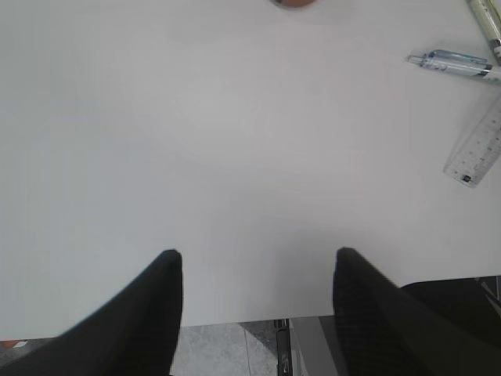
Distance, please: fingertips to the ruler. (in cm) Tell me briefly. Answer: Measured at the fingertips, my distance to the ruler is 29.1 cm.
